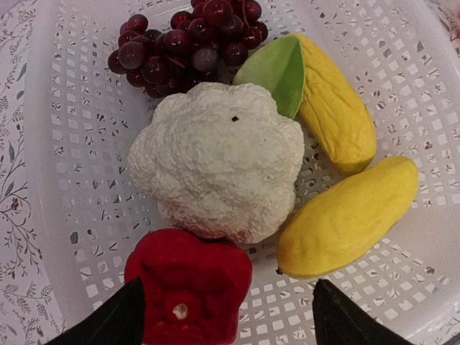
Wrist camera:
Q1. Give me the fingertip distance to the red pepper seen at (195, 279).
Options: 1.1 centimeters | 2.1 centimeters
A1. 2.1 centimeters

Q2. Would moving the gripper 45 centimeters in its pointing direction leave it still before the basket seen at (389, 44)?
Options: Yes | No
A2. No

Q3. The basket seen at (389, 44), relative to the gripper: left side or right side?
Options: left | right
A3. right

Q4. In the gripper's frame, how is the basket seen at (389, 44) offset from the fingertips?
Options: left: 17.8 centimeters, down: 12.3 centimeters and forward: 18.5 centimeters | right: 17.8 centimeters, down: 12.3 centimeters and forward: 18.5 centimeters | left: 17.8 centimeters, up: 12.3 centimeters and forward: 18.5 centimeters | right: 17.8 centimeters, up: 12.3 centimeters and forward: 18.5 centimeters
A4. right: 17.8 centimeters, up: 12.3 centimeters and forward: 18.5 centimeters

